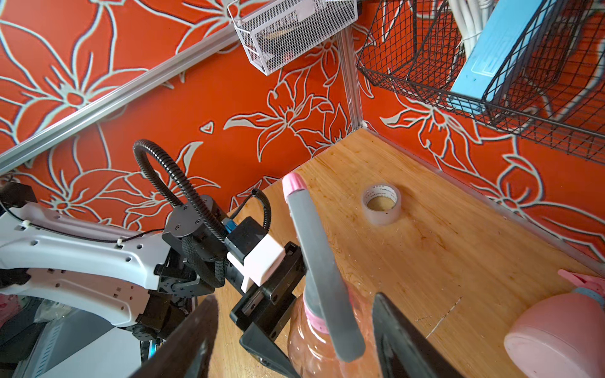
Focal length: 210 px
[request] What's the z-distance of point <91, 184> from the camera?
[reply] I'd say 23.0 inches.
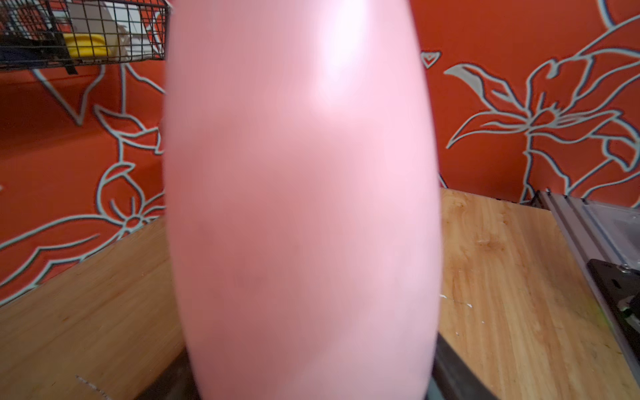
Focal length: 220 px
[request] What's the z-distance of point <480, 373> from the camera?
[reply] I'd say 9.0 inches.
